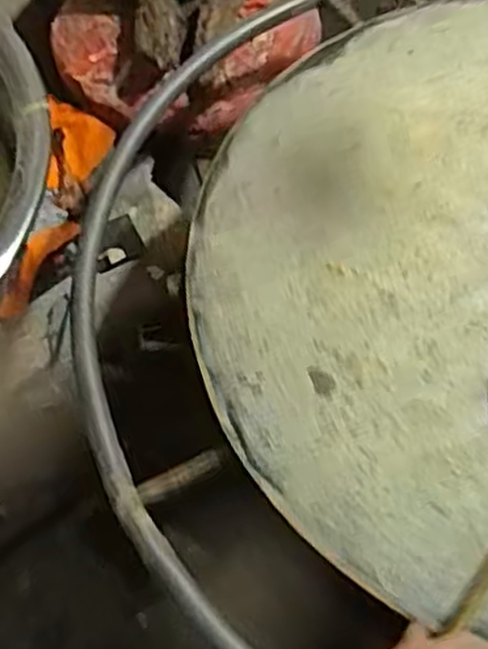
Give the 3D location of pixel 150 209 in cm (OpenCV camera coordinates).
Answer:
(-10.7, -13.3, 92.9)

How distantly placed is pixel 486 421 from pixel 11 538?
1.044 m

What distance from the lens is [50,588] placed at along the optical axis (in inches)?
52.75

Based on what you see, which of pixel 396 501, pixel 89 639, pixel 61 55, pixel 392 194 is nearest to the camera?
pixel 396 501

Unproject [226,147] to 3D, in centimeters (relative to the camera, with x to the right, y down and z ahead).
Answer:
(-1.5, -15.7, 71.2)

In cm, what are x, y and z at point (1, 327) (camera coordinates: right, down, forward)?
(-25.4, 0.4, 84.6)

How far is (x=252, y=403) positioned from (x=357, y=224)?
0.180 m

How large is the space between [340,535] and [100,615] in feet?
3.046

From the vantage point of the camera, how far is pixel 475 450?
21.17 inches

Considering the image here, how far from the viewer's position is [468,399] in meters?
0.556

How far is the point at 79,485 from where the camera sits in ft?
4.409

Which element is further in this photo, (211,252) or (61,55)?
(61,55)

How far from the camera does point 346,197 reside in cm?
66.0

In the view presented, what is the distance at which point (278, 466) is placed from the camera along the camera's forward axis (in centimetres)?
54.7

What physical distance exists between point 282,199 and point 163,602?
876 millimetres

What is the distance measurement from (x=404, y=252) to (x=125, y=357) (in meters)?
0.942

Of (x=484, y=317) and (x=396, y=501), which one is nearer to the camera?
(x=396, y=501)

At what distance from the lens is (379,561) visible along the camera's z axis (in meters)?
0.505

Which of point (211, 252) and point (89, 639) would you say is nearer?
point (211, 252)

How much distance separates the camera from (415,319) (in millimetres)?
594

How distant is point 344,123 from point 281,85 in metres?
0.081

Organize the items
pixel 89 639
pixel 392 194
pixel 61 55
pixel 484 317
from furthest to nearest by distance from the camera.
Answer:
pixel 89 639
pixel 61 55
pixel 392 194
pixel 484 317

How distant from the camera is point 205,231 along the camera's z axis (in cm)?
65.1
